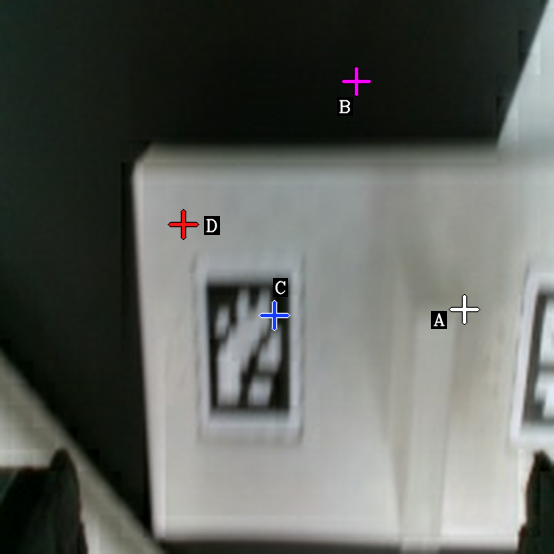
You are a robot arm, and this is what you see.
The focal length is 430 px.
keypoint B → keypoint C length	0.04 m
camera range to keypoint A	0.10 m
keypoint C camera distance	0.10 m
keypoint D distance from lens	0.10 m
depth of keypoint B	0.10 m
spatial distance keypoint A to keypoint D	0.07 m
